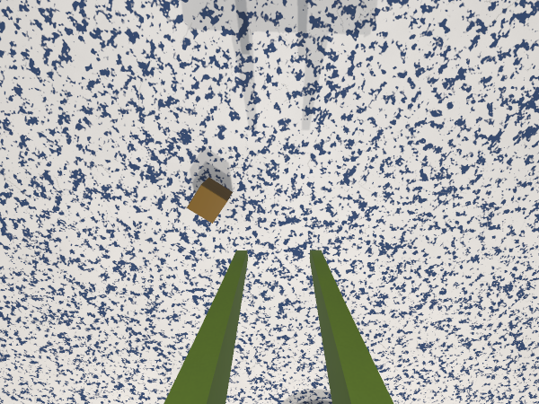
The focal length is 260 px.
Q: So how far away from us is the block in this picture? Report lengths in centimeters. Leave out the unit.
A: 20.8
Q: In the image seen by the wrist camera, must the arm shift upward or downward to aim at the surface at <262, 0>?
A: up
Q: How far must the end effector travel sideways and vertically to aim directly at the block? Report lengths in centimeters. Leave out the unit. Use signs: + is right and down.
A: -5.4, -0.4
Q: How much distance separates the camera from the surface at <269, 123>? Report lengths in centimeters. Leave out the unit.
A: 21.1
Q: Is the surface at <65, 276> to the gripper's left or to its right?
A: left
Q: If I want the fingers aimed exactly at the surface at <269, 123>, how do I shift them without going forward? Report lengths in centimeters. Leave out the unit. Positive means right and down.
A: -0.6, -5.9
Q: wrist view, how much up or down to line the jaws with the surface at <65, 276>? Report lengths in centimeters. Leave out the unit. Count down as positive.
A: +8.5
